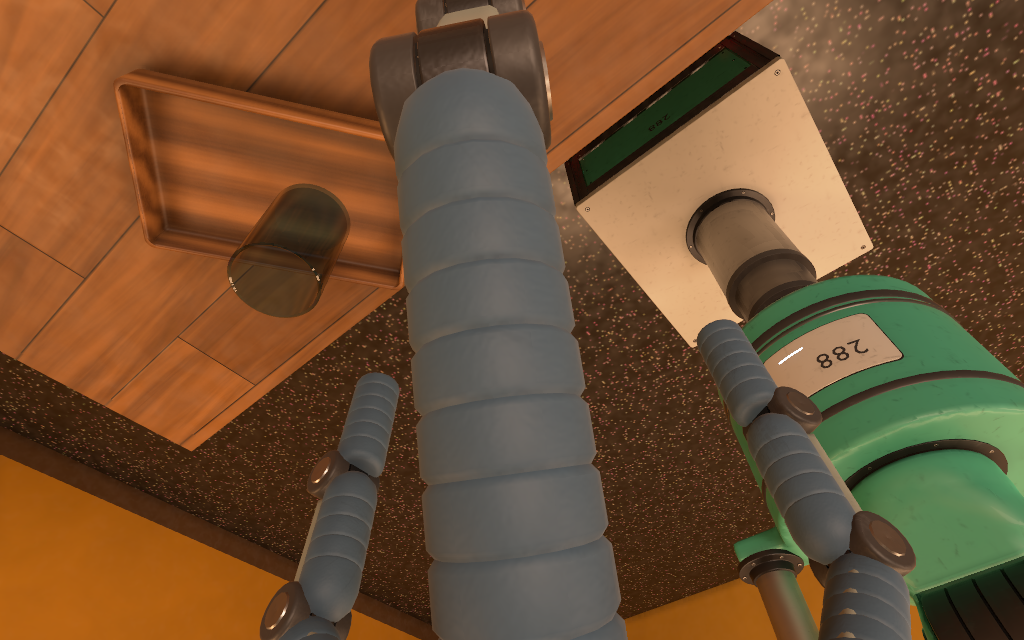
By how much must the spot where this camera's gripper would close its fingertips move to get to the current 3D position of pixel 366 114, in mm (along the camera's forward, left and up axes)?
(371, 153, 195)

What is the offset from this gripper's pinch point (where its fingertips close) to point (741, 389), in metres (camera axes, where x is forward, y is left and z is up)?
(-0.013, -0.064, -0.034)

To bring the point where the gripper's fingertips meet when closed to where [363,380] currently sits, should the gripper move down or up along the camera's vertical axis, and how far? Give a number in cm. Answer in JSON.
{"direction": "down", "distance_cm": 3.5}

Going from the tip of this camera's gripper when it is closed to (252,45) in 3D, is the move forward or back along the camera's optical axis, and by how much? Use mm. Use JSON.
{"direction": "forward", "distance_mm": 331}

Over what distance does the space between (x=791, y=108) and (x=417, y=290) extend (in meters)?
1.238

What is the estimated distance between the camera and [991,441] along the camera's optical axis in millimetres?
600

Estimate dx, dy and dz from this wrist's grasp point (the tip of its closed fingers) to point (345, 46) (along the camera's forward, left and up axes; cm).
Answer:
(33.3, 16.2, 24.4)

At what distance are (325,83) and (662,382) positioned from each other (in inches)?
66.42

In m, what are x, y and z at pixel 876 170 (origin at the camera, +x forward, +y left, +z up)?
(1.490, -1.006, 0.412)

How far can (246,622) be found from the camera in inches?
93.35

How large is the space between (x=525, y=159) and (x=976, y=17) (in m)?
1.769

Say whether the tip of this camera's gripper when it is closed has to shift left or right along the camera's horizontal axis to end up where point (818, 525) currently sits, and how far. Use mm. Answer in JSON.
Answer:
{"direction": "right", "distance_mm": 67}

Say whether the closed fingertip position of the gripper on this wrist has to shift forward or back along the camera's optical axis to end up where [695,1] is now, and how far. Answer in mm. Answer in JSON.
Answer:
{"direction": "forward", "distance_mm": 315}

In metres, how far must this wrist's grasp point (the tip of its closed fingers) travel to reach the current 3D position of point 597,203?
1.057

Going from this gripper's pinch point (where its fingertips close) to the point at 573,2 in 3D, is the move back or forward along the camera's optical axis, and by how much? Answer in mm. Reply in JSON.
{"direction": "forward", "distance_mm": 314}

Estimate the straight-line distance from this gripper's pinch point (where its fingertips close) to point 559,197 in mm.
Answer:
1393

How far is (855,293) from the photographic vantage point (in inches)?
29.01

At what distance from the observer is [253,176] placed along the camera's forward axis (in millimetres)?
578

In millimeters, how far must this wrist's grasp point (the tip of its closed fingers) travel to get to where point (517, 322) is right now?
131

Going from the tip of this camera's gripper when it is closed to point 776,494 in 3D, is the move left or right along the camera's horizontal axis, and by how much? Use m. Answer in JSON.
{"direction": "right", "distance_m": 0.063}
